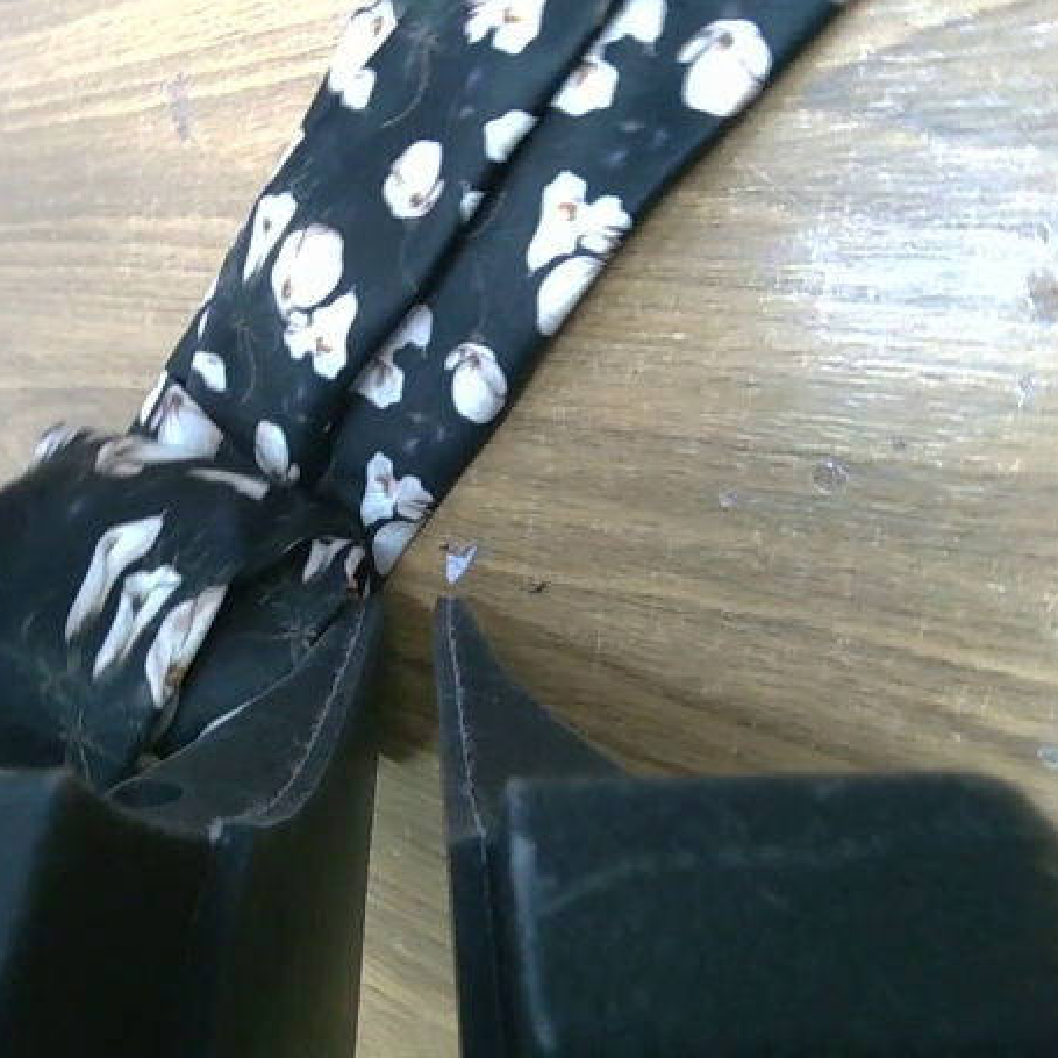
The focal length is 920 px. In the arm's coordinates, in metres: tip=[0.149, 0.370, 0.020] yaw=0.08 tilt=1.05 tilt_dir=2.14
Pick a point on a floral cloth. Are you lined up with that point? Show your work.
Floral cloth: pixel (519, 91)
Going straight down, the gripper lands at: (408, 625)
Error right in the picture ≈ 0.027 m
Error up in the picture ≈ 0.077 m
Picture right, in the arm's axes = (cos(yaw), sin(yaw)) = (cos(0.08), sin(0.08)) = (0.997, 0.080)
Picture up, in the arm's axes = (-sin(yaw), cos(yaw)) = (-0.080, 0.997)
Move = error right * picture right + error up * picture up = 0.027 * (0.997, 0.080) + 0.077 * (-0.080, 0.997) = (0.021, 0.079) m
New position = tip + move = (0.149, 0.370) + (0.021, 0.079) = (0.170, 0.449) m
Length of the move = sqrt(0.021^2 + 0.079^2) = 0.082 m
Lined up (within 0.02 m)? 0.082 >= 0.02, so no
